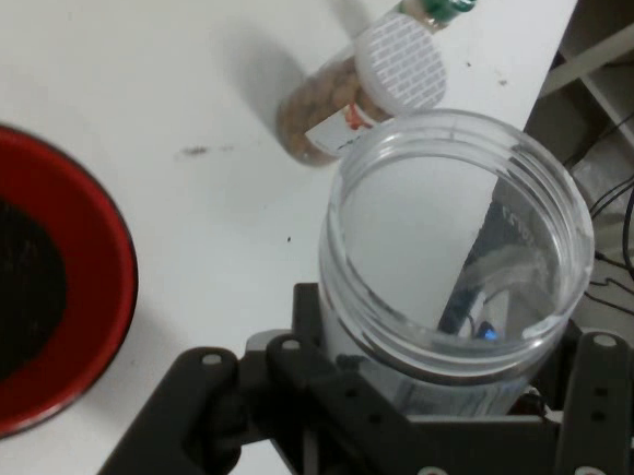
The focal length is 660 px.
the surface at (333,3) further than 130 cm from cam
No
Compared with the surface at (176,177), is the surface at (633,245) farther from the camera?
Yes
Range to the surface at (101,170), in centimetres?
Around 41.4 cm.
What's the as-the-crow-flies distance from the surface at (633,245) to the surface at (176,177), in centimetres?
Estimated: 140.0 cm.
